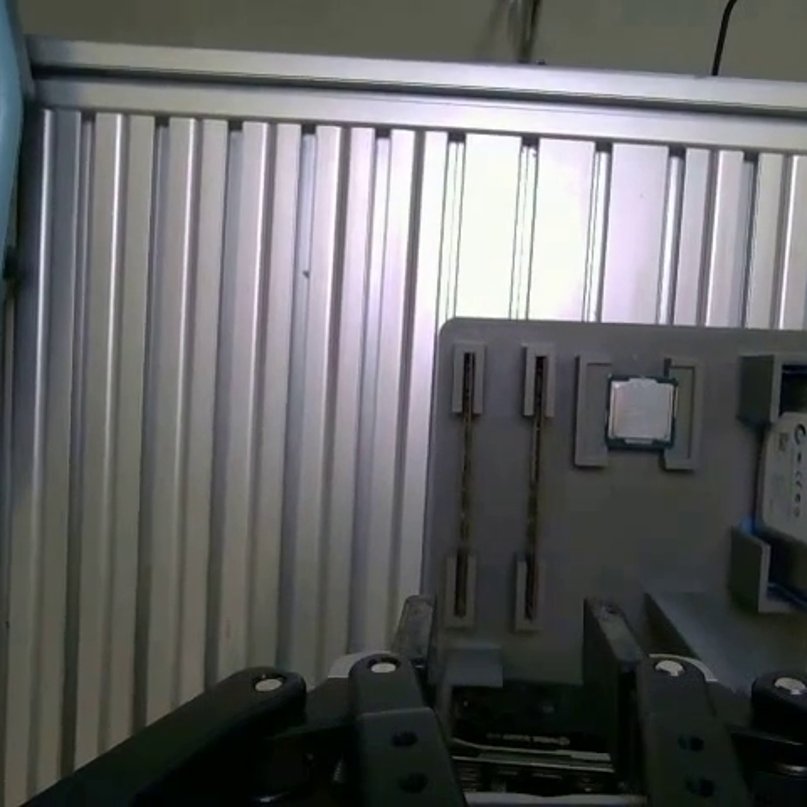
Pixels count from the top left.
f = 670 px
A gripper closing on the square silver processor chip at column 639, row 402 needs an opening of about 0.033 meters.
